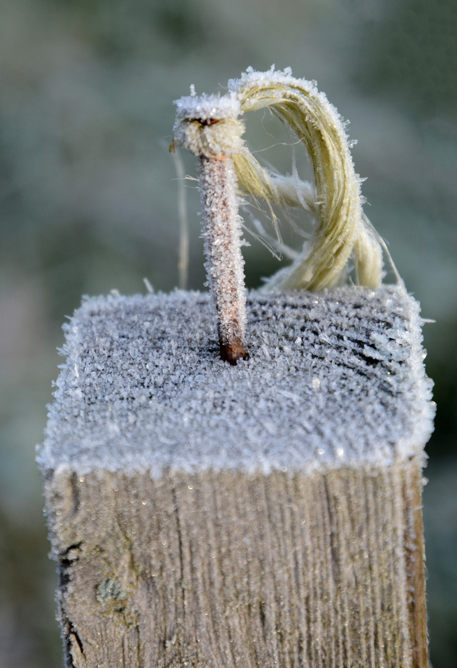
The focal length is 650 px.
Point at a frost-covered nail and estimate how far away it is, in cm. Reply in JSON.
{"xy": [217, 208], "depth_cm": 8.8}
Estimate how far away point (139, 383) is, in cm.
8.7
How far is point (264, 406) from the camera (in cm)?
8.1
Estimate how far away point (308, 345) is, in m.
0.093
